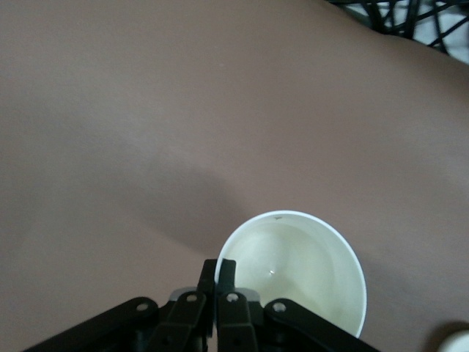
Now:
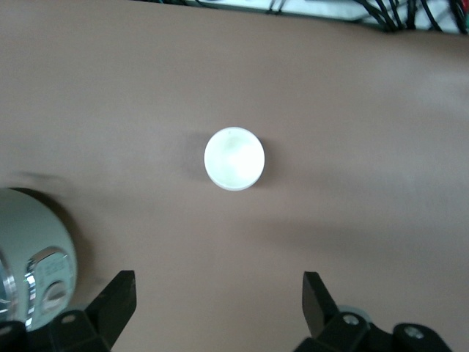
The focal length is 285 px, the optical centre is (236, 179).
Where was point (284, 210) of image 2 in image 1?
[140, 213]
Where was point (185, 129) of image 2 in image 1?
[64, 57]
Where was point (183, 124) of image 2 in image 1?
[64, 50]
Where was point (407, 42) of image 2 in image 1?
[393, 51]
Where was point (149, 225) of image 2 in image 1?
out of view
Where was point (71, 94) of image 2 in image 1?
out of view
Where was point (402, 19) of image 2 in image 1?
[399, 22]
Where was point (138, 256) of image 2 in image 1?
out of view
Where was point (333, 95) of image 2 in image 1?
[267, 83]
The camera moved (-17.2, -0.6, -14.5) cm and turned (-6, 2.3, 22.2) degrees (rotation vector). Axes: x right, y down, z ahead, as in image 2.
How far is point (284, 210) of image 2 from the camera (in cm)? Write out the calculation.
In image 1: (140, 213)
Lens distortion: small
Without the rotation = (140, 213) rotated by (6, -2.3, -22.2) degrees = (143, 220)
Parallax in x = 143 - 284 = -141 px
Pixels from centre = 143 - 236 = -93 px
Depth = (focal length * move right - pixels from centre * move ahead) / parallax = (285 * (-17.2) - (-93) * (-14.5)) / (-141) = (-4902 - 1348.5) / (-141) = -6250.5 / (-141) = 44.3 cm
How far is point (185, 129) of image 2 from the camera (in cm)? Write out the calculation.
In image 1: (64, 57)
Lens distortion: small
Without the rotation = (64, 57) rotated by (6, -2.3, -22.2) degrees = (-1, 100)
Parallax in x = -1 - 185 = -186 px
Pixels from centre = -1 - 236 = -237 px
Depth = (focal length * move right - pixels from centre * move ahead) / parallax = (285 * (-17.2) - (-237) * (-14.5)) / (-186) = (-4902 - 3436.5) / (-186) = -8338.5 / (-186) = 44.8 cm
